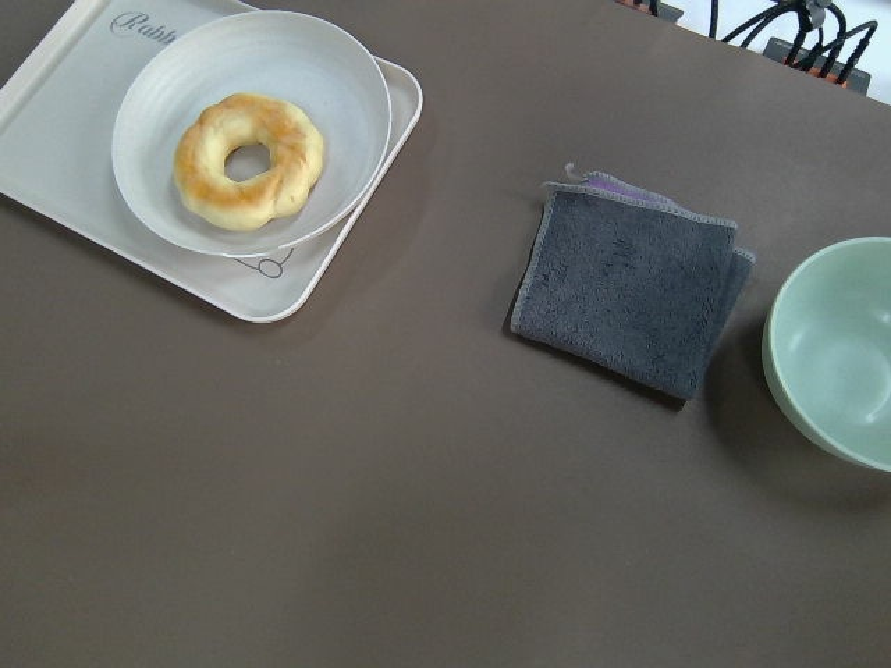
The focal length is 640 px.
In this shot, the vertical image direction of the tray seen at x=63, y=96 with respect to the grey cloth seen at x=632, y=284 is up.
To reach the plate seen at x=293, y=56, the tray seen at x=63, y=96 would have to move horizontally in the image, toward the right.
The green bowl seen at x=827, y=330 is the target; the vertical direction the plate seen at x=293, y=56 needs to travel in the image is down.
The tray seen at x=63, y=96 sits, compared with the green bowl seen at x=827, y=330, to the left in the photo.
To reach the grey cloth seen at x=632, y=284, the plate seen at x=293, y=56 would have to move horizontally in the image, toward the right.
